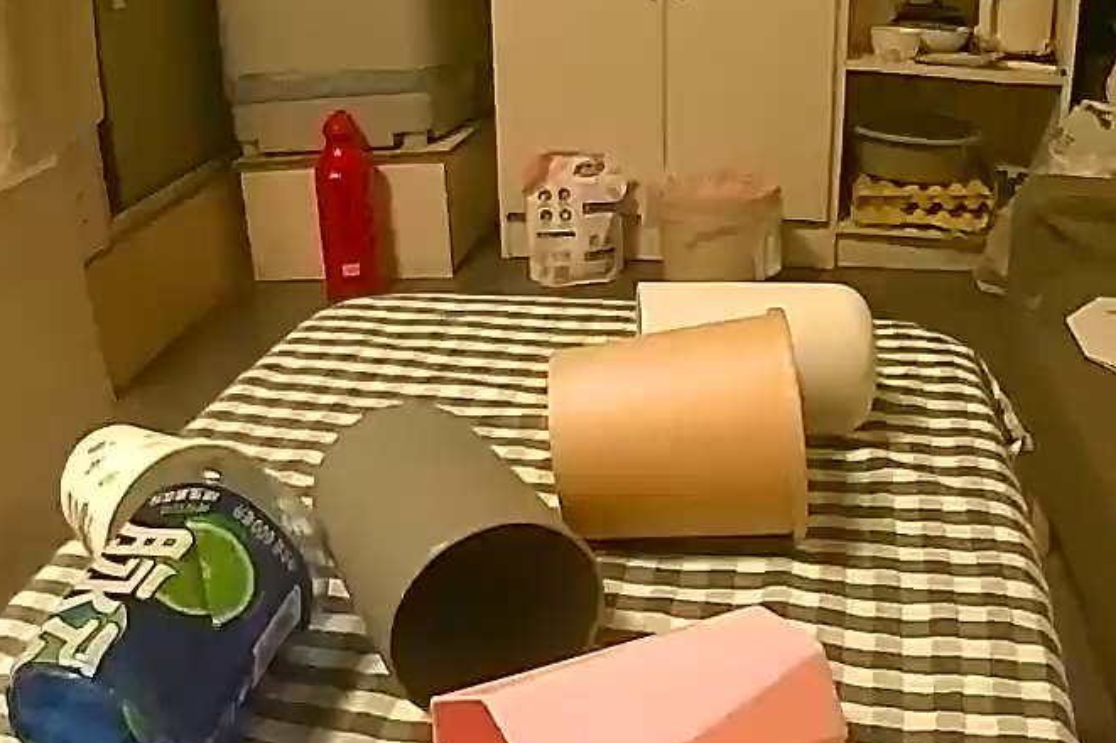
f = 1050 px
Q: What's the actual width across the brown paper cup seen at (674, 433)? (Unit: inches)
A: 3.4in.
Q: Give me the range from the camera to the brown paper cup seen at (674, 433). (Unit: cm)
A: 36.1cm.
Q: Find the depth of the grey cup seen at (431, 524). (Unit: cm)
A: 29.4cm.
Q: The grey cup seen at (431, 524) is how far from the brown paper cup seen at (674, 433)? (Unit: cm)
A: 10.1cm.
